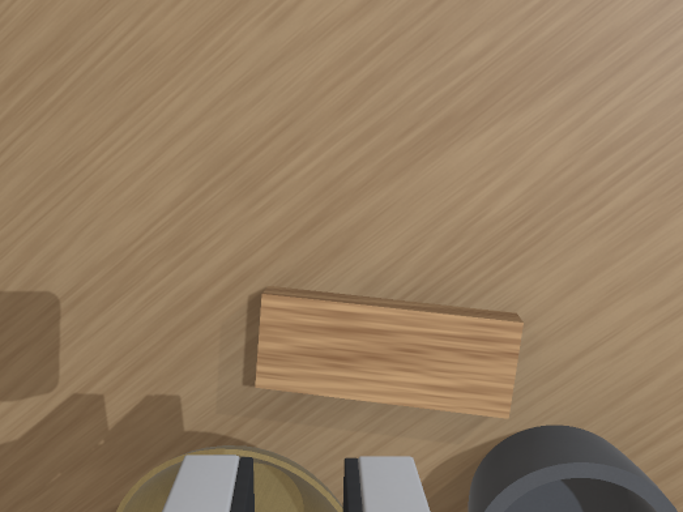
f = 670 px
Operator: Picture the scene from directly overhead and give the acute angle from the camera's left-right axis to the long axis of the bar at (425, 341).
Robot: Roughly 5°
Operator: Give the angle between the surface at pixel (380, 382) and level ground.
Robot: Roughly 0°
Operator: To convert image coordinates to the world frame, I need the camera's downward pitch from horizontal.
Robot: Roughly 79°
